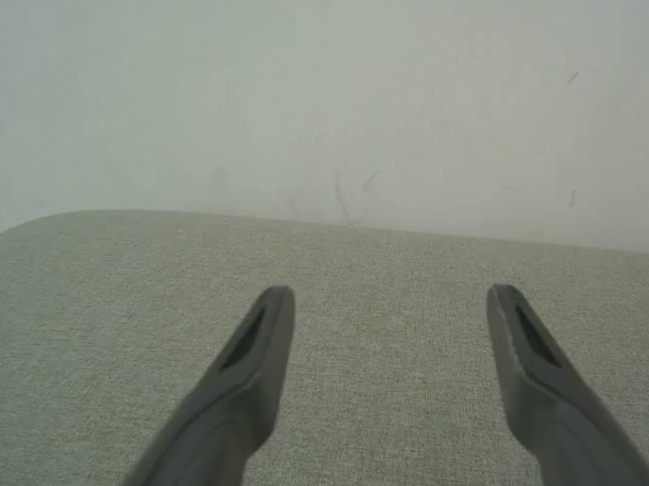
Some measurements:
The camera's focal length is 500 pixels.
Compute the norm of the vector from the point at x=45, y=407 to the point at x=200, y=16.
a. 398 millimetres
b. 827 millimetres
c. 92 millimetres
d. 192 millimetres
a
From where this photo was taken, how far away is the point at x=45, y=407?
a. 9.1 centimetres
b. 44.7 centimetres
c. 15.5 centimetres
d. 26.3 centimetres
d
